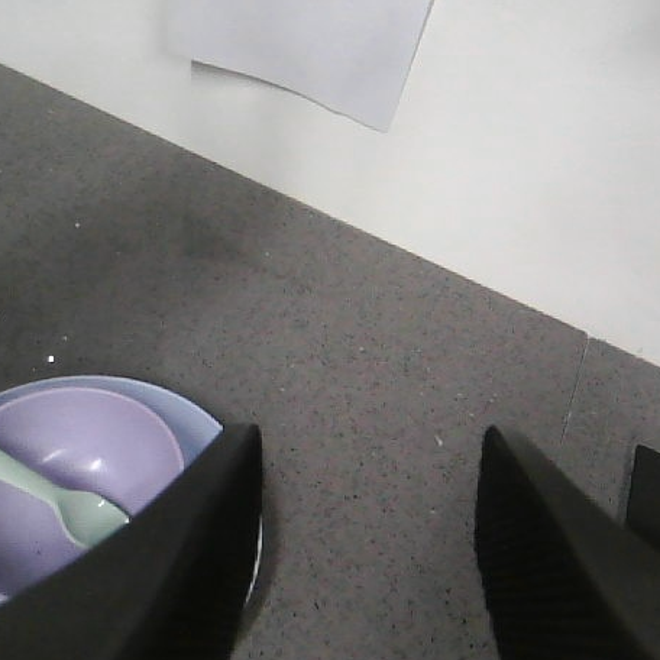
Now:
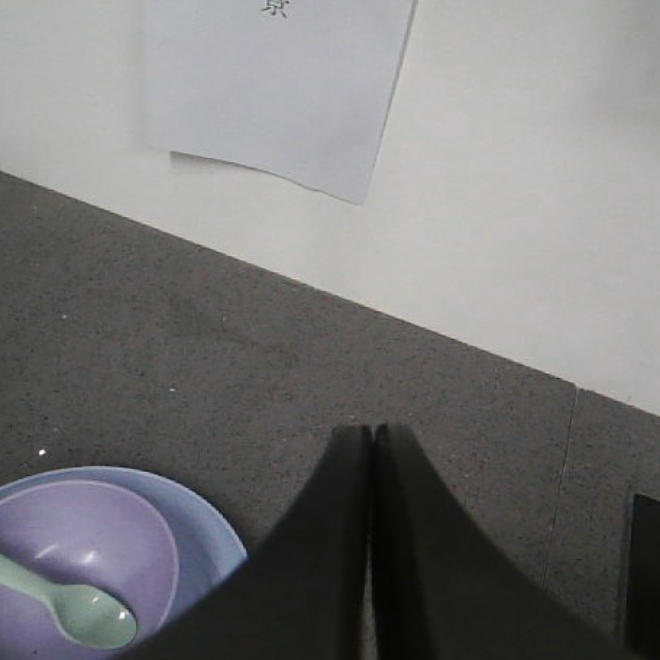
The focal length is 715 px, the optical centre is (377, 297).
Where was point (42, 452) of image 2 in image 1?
[51, 358]
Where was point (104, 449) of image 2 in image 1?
[113, 360]
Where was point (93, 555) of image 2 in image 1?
[99, 462]
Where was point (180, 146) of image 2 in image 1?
[202, 56]
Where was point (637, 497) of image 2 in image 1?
[640, 448]
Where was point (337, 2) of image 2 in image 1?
out of view
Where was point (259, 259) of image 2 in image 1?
[276, 183]
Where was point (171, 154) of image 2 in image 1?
[192, 63]
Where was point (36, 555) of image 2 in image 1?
[43, 458]
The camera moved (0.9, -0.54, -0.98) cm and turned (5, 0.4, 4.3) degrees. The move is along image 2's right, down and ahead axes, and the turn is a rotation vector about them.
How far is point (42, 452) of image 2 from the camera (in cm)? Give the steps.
Match in image 1: (51, 358)
Lens distortion: small
Corrected for the turn = (51, 358) rotated by (-5, -0.4, -4.3) degrees = (49, 447)
Disparity in x = 49 - 42 = 7 px, too small to triangulate
Estimated depth ≈ 52.8 cm
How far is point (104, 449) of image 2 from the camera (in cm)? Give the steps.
Match in image 1: (113, 360)
Lens distortion: small
Corrected for the turn = (113, 360) rotated by (-5, -0.4, -4.3) degrees = (112, 444)
Disparity in x = 112 - 104 = 8 px, too small to triangulate
Estimated depth ≈ 53.9 cm
